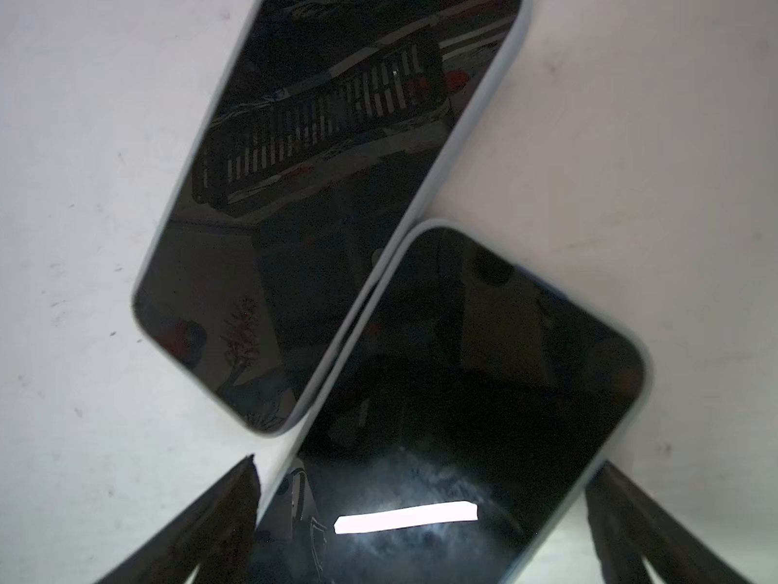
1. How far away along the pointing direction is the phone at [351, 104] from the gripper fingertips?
Around 4.4 cm to go.
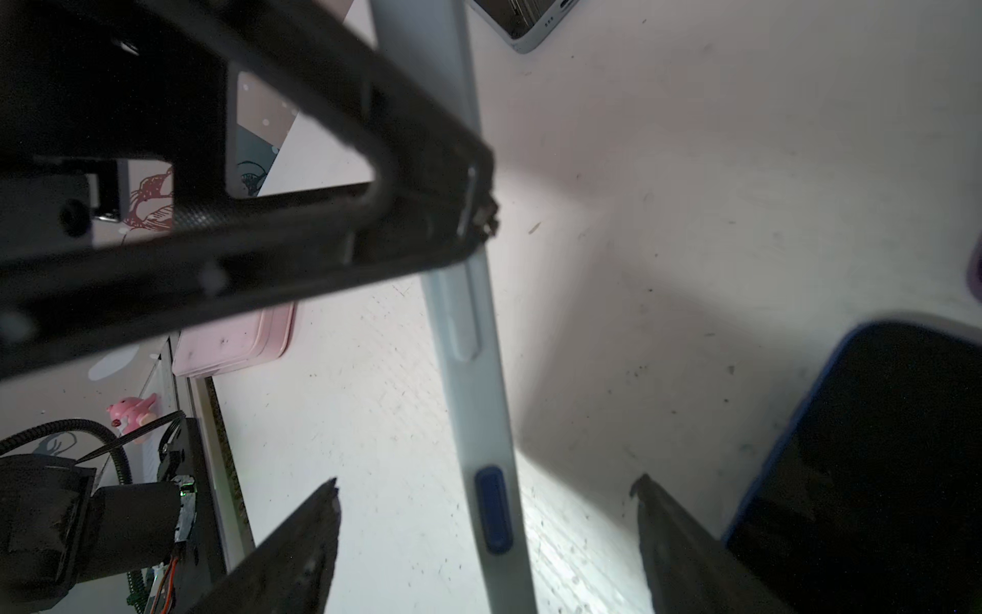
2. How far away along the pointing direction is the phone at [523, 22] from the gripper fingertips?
Around 20.9 cm to go.
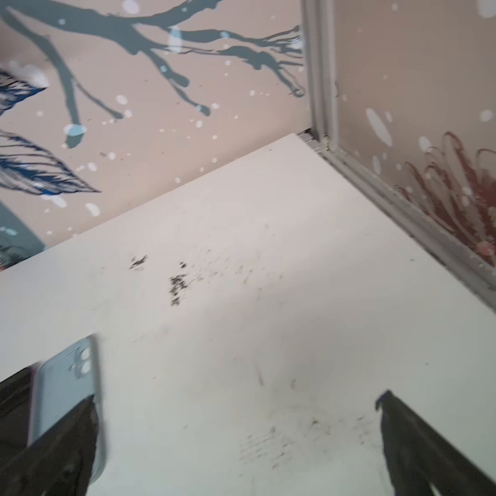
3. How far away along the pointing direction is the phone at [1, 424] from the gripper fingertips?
Around 13.9 cm to go.
